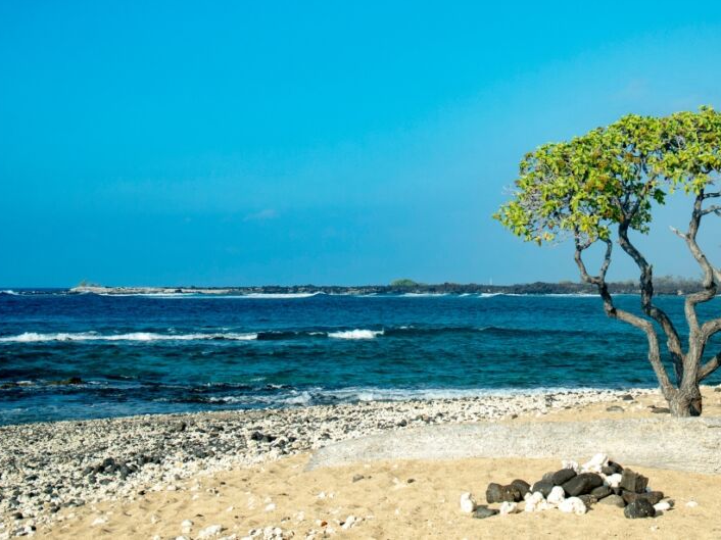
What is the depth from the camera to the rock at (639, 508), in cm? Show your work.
Edges: (623, 511), (656, 511)
Physical size across the view ≈ 36.6 cm
Apparent size = 656 − 623 = 33 px
Focal length ≈ 780 px
Depth = focal length × physical size / apparent size = 780 × 36.6 / 33 = 865.1 cm
